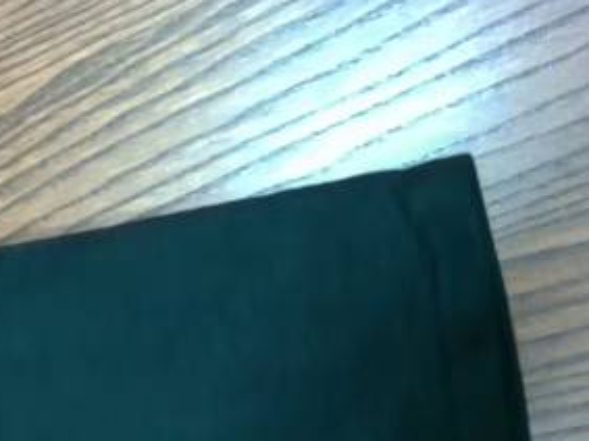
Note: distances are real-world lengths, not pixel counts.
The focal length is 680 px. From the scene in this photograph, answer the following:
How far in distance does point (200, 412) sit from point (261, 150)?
4.01 inches

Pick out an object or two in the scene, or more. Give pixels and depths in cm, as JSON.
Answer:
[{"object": "shirt", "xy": [119, 352], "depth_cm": 26.0}]

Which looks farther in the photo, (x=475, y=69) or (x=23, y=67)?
(x=23, y=67)

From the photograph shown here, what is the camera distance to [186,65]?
255 mm

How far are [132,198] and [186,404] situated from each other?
8.3cm

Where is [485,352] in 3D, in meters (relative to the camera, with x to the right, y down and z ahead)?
(0.064, 0.045, 0.238)

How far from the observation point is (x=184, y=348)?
0.254m

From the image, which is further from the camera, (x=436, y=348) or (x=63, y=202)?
(x=63, y=202)

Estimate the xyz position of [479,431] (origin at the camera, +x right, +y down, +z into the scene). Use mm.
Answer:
(62, 73, 238)

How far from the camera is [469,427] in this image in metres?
0.239

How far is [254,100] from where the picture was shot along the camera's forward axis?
25.1cm

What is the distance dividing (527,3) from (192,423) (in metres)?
0.187

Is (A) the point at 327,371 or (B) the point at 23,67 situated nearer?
(A) the point at 327,371

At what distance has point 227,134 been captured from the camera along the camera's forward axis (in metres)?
0.253

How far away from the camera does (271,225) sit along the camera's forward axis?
0.814 ft

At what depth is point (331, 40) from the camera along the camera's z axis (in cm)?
24.5

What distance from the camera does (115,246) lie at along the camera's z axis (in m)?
0.260

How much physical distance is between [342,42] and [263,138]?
0.043 metres
